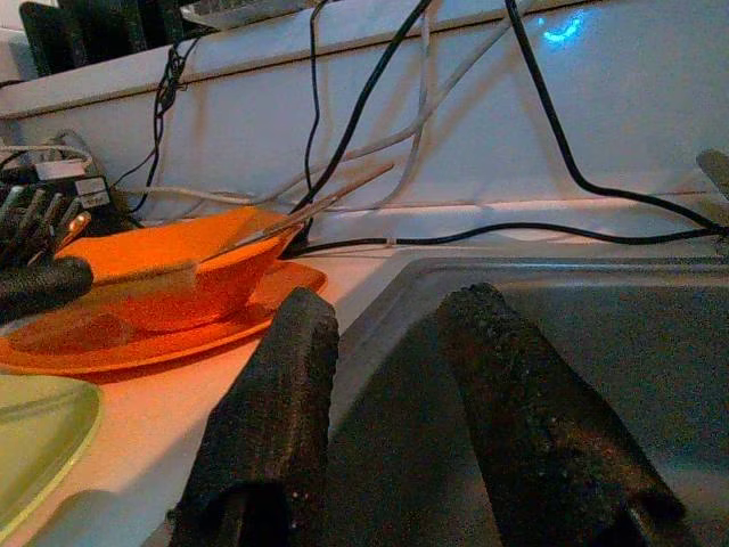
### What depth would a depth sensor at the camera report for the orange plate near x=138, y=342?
about 30.5 cm

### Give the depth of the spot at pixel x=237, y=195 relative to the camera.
about 52.3 cm

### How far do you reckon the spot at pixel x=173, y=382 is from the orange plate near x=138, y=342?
about 6.1 cm

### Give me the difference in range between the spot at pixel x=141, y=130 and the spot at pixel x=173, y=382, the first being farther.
about 30.9 cm

